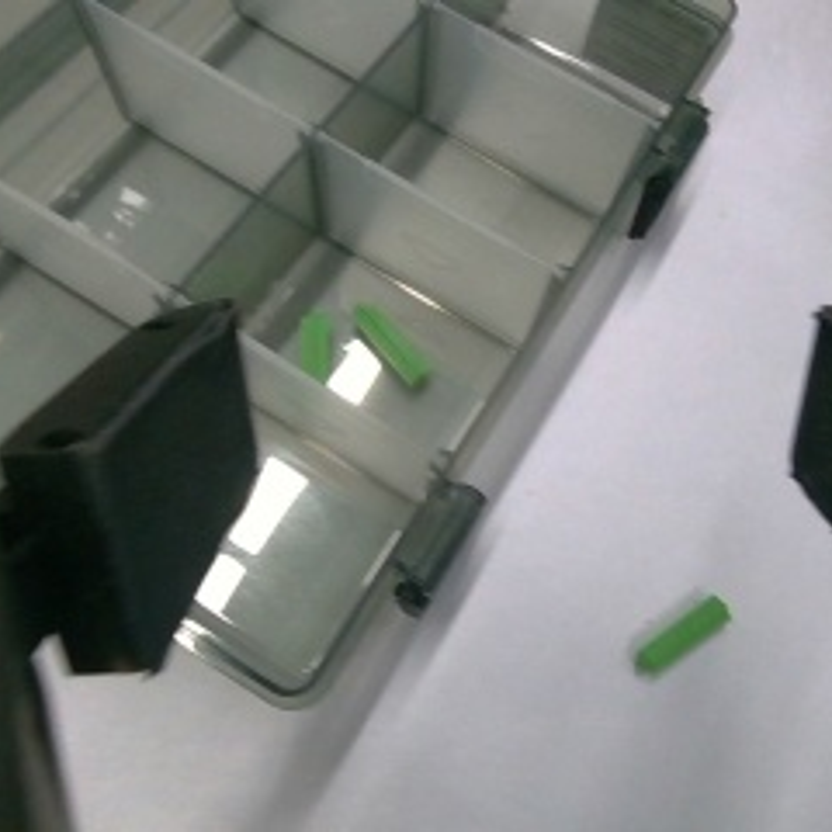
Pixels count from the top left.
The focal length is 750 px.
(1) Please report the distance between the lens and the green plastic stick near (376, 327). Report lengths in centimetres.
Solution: 18.9
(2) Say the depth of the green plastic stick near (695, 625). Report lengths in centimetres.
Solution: 17.3
